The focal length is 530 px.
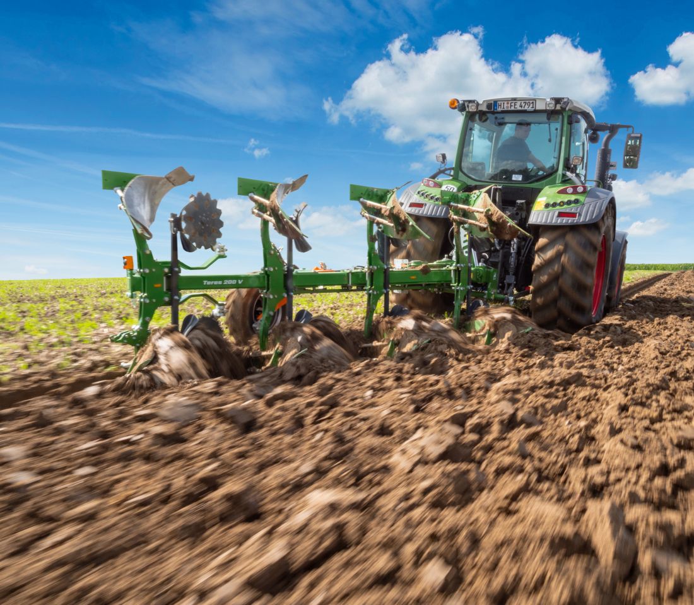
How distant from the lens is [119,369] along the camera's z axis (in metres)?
3.98

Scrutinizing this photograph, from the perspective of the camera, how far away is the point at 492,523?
1.71 metres

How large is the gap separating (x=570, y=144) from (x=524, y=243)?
1.34 metres

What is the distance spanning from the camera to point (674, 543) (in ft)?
5.41

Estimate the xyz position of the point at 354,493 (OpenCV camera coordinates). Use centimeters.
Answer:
(3, 67, 187)

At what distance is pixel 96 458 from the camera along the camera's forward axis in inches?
85.4

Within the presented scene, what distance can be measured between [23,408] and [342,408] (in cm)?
166

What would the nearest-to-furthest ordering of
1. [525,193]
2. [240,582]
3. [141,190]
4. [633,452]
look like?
1. [240,582]
2. [633,452]
3. [141,190]
4. [525,193]

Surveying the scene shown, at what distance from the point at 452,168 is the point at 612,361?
379 centimetres

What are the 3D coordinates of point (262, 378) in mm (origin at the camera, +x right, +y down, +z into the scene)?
(-519, 470, 3275)

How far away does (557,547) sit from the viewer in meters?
1.59

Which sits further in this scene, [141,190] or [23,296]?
[23,296]

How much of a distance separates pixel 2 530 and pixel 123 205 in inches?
87.1

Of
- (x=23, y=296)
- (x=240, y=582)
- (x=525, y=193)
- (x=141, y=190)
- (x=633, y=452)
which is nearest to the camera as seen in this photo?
(x=240, y=582)

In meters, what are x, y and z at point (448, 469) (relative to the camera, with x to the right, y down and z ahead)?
(0.39, 0.64, 2.04)

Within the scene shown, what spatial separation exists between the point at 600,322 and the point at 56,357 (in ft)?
18.4

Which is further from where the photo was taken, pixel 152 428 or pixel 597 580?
pixel 152 428

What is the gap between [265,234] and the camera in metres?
4.18

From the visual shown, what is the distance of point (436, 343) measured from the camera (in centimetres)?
417

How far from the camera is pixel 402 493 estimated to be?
6.18 feet

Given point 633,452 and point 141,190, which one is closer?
point 633,452

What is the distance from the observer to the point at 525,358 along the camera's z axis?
4.16 meters

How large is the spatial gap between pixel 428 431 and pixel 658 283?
51.3ft
